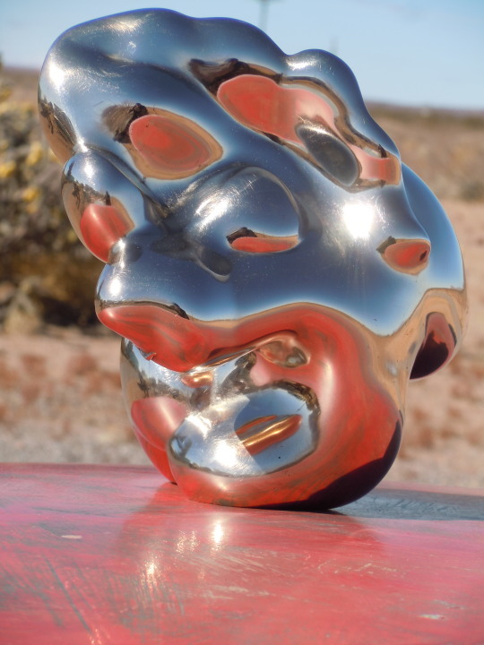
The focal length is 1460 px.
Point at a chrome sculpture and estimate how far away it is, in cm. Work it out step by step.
Position in the image: (251, 253)
Endpoints: (140, 13), (362, 494)
Size in pixels = √((362 − 140)² + (494 − 13)²) = 530 px
Real size ≈ 21.0 cm
Distance = focal length × real size ÷ size in pixels = 1460 × 21.0 ÷ 530 = 57.8 cm
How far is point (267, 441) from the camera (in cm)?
57.9
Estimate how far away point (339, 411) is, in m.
0.573
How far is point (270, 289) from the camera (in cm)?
56.2
